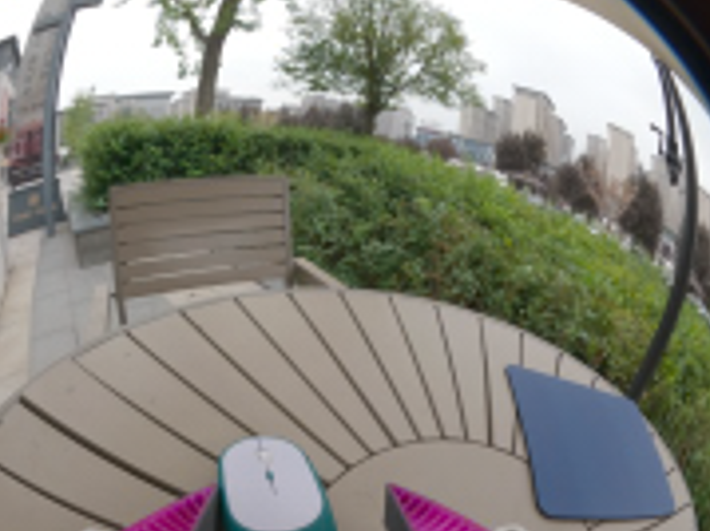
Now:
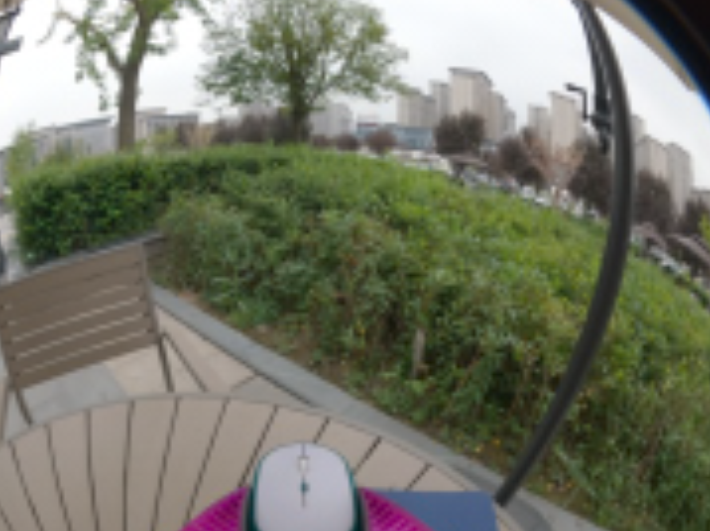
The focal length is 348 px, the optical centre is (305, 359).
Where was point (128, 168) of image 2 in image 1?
[212, 131]
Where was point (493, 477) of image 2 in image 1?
hidden
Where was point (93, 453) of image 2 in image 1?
[317, 324]
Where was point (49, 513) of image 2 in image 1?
[277, 374]
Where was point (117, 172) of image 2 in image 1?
[200, 134]
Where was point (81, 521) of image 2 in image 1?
[331, 381]
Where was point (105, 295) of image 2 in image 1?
[243, 217]
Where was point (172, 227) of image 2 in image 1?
hidden
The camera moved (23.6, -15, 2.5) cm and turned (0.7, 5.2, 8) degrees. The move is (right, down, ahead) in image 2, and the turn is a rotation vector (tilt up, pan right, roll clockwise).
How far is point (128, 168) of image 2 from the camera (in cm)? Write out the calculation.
In image 1: (212, 131)
Lens distortion: too large to triangulate
Estimated depth ~ 247.3 cm
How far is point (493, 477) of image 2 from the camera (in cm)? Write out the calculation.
In image 1: hidden, so can't triangulate
Estimated depth ~ 116.9 cm
